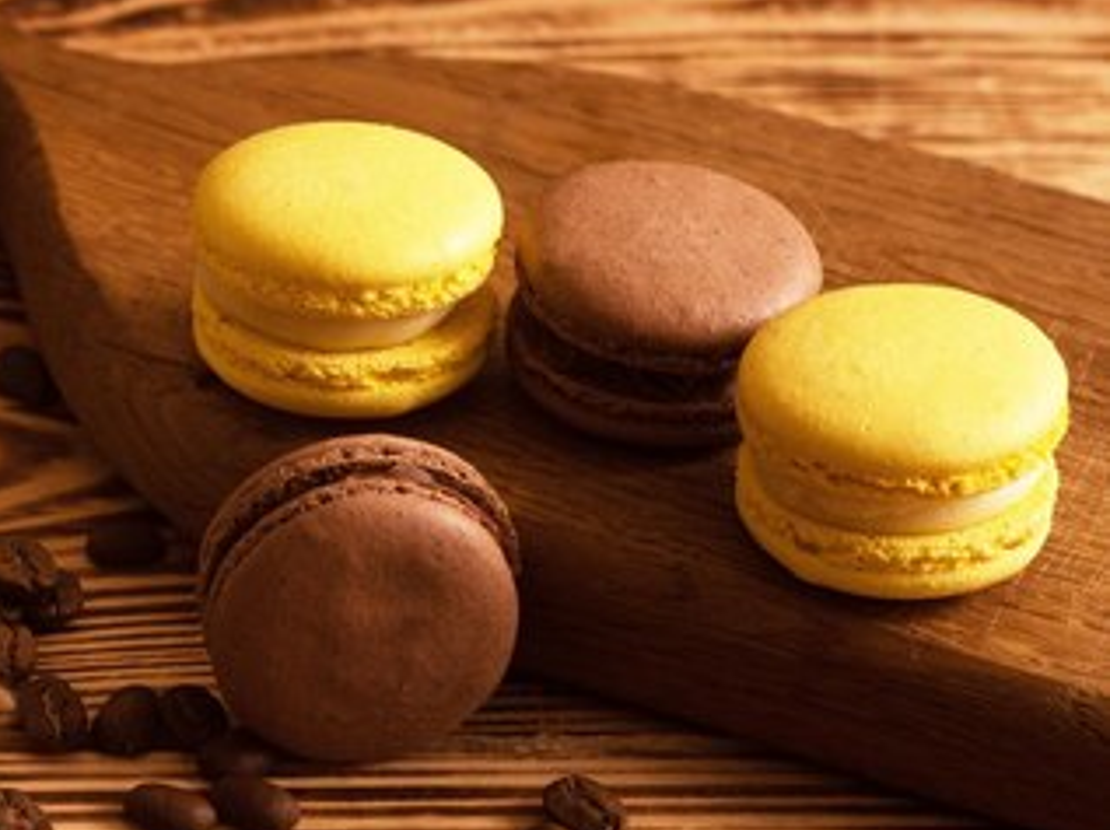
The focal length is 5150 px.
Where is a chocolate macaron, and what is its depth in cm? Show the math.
Location: (358, 597)
Edge pixels: (257, 730), (463, 460)
Apparent span = √((463 - 257)² + (730 - 460)²) = 340 px
Physical span ≈ 4.6 cm
Depth = focal length · physical span / apparent span = 5150 · 4.6 / 340 = 69.7 cm
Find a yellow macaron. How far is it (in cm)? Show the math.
Location: (901, 439)
Edge pixels: (740, 453), (1062, 432)
Apparent span = √((1062 - 740)² + (453 - 432)²) = 323 px
Physical span ≈ 4.4 cm
Depth = focal length · physical span / apparent span = 5150 · 4.4 / 323 = 70.2 cm
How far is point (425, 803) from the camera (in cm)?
70.6
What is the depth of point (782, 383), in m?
0.695
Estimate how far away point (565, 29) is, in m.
0.891
